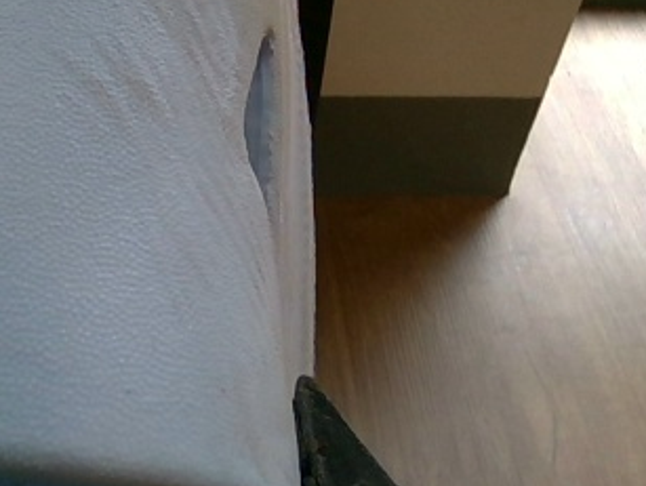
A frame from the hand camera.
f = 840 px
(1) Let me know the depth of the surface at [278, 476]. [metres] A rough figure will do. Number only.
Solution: 0.07
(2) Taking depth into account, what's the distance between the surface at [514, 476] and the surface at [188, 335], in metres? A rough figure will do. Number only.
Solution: 0.59
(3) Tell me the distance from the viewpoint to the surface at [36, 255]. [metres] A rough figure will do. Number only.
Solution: 0.06
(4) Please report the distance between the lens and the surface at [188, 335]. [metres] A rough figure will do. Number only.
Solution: 0.07
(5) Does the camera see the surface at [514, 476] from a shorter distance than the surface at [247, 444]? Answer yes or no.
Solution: no
